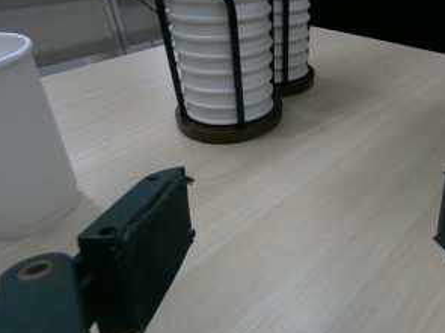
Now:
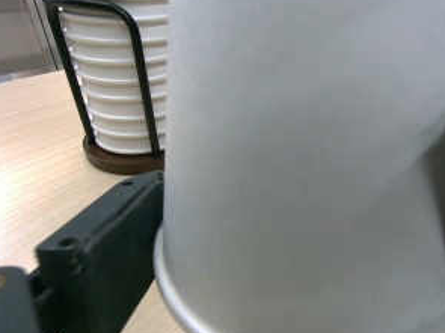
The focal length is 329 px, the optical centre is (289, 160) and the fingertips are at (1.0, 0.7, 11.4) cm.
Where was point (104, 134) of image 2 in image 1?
[196, 106]
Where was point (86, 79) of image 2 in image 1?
[183, 55]
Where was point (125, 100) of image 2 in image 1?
[218, 74]
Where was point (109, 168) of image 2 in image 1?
[200, 137]
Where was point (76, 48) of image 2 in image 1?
[175, 27]
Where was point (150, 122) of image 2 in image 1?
[238, 95]
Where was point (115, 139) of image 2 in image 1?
[206, 110]
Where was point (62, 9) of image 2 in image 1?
out of view
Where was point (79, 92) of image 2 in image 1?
[175, 67]
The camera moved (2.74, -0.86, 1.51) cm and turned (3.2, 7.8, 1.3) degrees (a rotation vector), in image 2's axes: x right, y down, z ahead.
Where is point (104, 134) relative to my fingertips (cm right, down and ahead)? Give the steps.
Same point in image 1: (196, 106)
Lens distortion: small
Corrected for the turn = (196, 106) rotated by (-3.2, -7.8, -1.3) degrees = (145, 125)
Parallax in x = 145 - 104 = 41 px
Pixels from centre = 145 - 289 = -144 px
Depth = (focal length × move right - pixels from centre × move ahead) / parallax = (329 × 2.74 - (-144) × 1.51) / 41 = (901.46 - (-217.44)) / 41 = 1118.9 / 41 = 27.3 cm
Right of the camera ≈ -15.5 cm
Down from the camera ≈ -2.1 cm
From the fingertips = (right, down, depth) - fingertips = (-15.5, -2.1, 27.3) - (1.0, 0.7, 11.4) = (-16.5, -2.8, 15.9) cm
Would closing now pinch that exact spot? no
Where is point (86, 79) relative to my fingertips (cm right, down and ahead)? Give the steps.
Same point in image 1: (183, 55)
Lens distortion: small
Corrected for the turn = (183, 55) rotated by (-3.2, -7.8, -1.3) degrees = (131, 73)
Parallax in x = 131 - 86 = 45 px
Pixels from centre = 131 - 289 = -158 px
Depth = (focal length × move right - pixels from centre × move ahead) / parallax = (329 × 2.74 - (-158) × 1.51) / 45 = (901.46 - (-238.58)) / 45 = 1140.04 / 45 = 25.3 cm
Right of the camera ≈ -15.8 cm
Down from the camera ≈ -6.3 cm
From the fingertips = (right, down, depth) - fingertips = (-15.8, -6.3, 25.3) - (1.0, 0.7, 11.4) = (-16.8, -7.0, 13.9) cm
Would closing now pinch that exact spot? no
